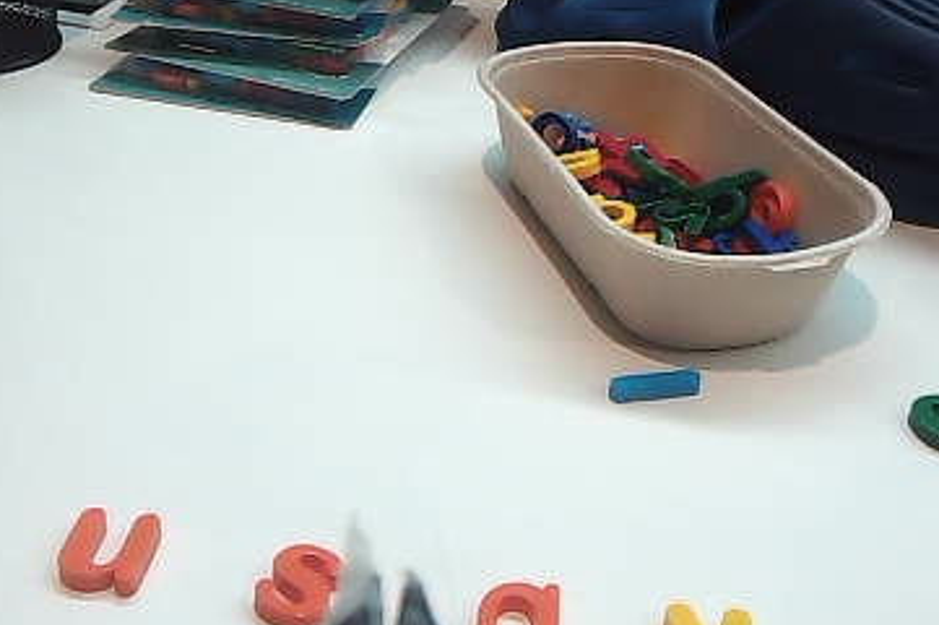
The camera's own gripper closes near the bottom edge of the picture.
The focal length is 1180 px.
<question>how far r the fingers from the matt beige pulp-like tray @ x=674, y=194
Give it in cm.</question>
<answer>Around 40.1 centimeters</answer>
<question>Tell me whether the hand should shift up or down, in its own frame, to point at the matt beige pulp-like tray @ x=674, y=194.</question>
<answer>Down</answer>
